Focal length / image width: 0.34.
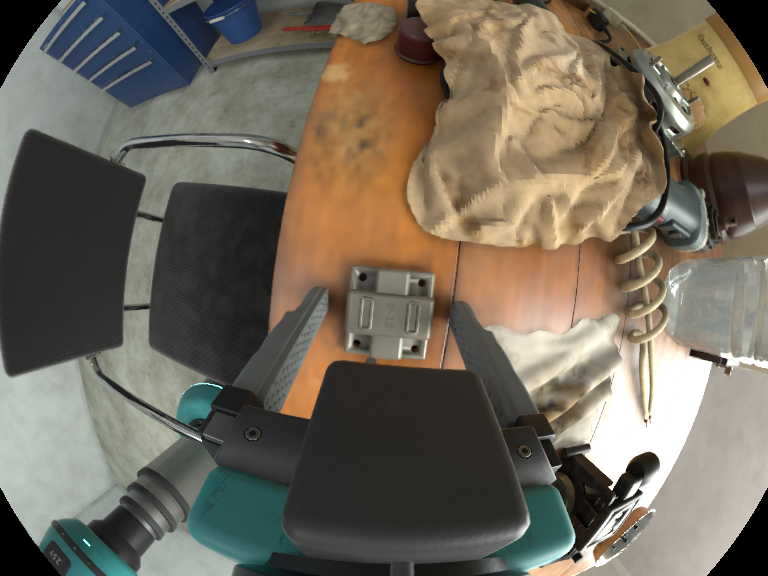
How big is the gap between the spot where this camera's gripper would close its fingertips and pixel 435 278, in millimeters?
36

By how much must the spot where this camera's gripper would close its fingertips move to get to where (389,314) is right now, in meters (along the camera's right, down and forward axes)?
(-0.001, 0.004, -0.014)

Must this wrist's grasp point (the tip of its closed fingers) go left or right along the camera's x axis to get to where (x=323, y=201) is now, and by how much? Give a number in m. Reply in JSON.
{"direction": "left", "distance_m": 0.046}

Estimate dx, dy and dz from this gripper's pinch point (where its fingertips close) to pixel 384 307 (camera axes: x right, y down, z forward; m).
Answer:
(-0.004, 0.000, -0.014)

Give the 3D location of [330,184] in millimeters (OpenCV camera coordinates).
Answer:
(-37, -72, 170)

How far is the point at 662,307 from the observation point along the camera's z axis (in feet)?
0.476

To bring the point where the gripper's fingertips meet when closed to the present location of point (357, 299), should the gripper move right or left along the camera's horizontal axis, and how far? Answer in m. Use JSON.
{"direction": "left", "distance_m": 0.020}

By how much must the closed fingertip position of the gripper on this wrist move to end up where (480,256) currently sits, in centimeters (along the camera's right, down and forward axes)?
(6.3, -3.3, 0.4)

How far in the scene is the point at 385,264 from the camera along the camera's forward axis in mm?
172

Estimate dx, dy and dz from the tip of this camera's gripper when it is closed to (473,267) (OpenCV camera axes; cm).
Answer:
(5.8, -2.6, 0.4)

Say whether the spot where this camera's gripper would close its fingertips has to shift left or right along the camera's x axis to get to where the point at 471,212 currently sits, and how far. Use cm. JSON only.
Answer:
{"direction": "right", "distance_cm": 5.3}

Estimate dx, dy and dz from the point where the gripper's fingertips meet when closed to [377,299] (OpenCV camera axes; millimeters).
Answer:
(-8, -5, -14)

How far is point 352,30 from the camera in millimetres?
160

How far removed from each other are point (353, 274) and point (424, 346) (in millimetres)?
65

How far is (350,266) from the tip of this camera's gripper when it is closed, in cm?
3.7

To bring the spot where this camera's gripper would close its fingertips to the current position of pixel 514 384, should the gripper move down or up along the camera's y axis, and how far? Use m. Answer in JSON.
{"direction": "down", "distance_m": 0.027}

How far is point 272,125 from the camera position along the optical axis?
908mm

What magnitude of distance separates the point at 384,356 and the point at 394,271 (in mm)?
53

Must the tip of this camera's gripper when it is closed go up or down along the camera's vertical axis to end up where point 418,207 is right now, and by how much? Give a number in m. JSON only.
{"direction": "up", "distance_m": 0.065}

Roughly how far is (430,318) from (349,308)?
0.161 feet
